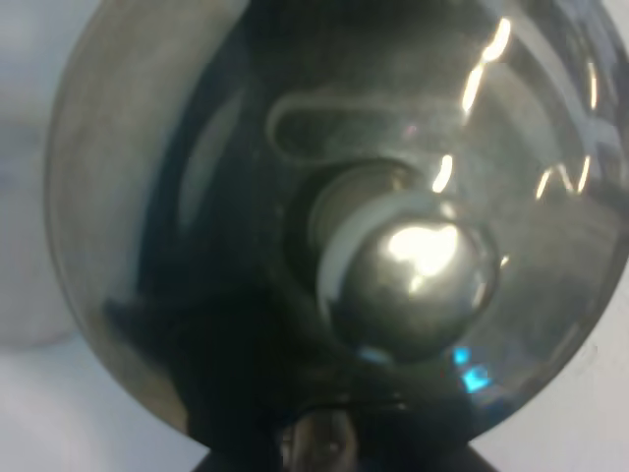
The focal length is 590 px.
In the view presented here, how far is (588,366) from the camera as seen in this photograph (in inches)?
10.14

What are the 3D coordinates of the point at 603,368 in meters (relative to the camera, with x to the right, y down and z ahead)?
(0.121, 0.055, 0.258)

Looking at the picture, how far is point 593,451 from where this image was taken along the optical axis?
26.7 centimetres

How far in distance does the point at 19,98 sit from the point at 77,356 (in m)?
0.111

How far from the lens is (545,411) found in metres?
0.264

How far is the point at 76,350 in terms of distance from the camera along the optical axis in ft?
0.864

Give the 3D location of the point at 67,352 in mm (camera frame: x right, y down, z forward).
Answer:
(-111, 49, 264)

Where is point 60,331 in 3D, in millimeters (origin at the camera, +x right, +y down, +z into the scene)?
(-113, 40, 261)

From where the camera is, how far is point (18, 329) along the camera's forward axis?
0.857 ft

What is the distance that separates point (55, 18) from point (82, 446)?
0.186m

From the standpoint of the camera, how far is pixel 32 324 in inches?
10.24

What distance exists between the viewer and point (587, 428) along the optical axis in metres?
0.265

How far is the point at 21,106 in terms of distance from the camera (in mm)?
238

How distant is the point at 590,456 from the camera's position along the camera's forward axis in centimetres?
26.8

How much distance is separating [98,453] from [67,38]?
0.596 ft
